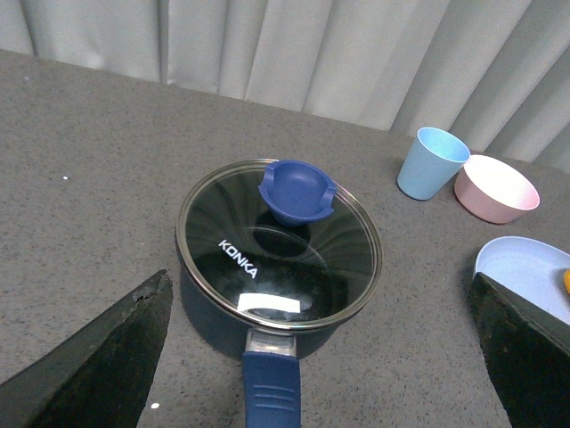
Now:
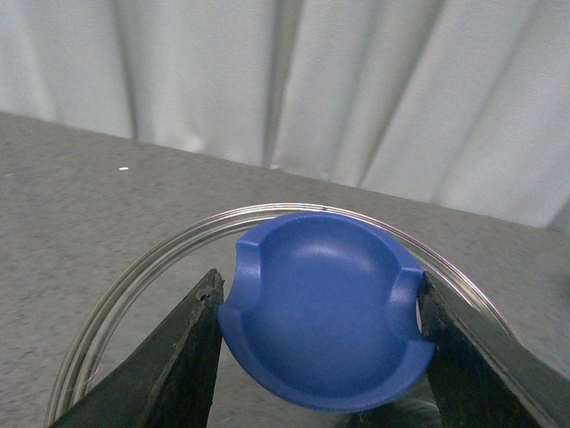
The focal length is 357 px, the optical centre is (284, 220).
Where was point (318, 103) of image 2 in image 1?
[198, 20]
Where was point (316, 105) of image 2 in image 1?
[196, 22]
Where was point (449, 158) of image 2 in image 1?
[308, 70]
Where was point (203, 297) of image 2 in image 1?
on the gripper
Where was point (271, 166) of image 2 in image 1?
[167, 81]
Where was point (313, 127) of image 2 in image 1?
[197, 43]
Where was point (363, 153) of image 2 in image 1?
[242, 68]
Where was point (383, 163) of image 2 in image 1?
[258, 76]
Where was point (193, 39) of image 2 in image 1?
out of view
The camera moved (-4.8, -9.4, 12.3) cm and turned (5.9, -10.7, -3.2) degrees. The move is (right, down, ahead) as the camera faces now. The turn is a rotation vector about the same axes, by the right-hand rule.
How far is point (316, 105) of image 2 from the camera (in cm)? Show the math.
Match in image 1: (196, 22)
Lens distortion: small
Without the rotation = (196, 22) rotated by (-5.9, 10.7, 3.2) degrees = (276, 69)
Parallax in x = 276 - 316 = -40 px
Pixels from centre = 276 - 284 = -8 px
Depth = (focal length * move right - pixels from centre * move ahead) / parallax = (357 * (-4.8) - (-8) * 12.3) / (-40) = (-1713.6 - (-98.4)) / (-40) = -1615.2 / (-40) = 40.4 cm
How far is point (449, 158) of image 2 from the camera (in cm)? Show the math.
Match in image 1: (308, 70)
Lens distortion: small
Without the rotation = (308, 70) rotated by (-5.9, 10.7, 3.2) degrees = (382, 111)
Parallax in x = 382 - 449 = -67 px
Pixels from centre = 382 - 284 = 98 px
Depth = (focal length * move right - pixels from centre * move ahead) / parallax = (357 * (-4.8) - 98 * 12.3) / (-67) = (-1713.6 - 1205.4) / (-67) = -2919 / (-67) = 43.6 cm
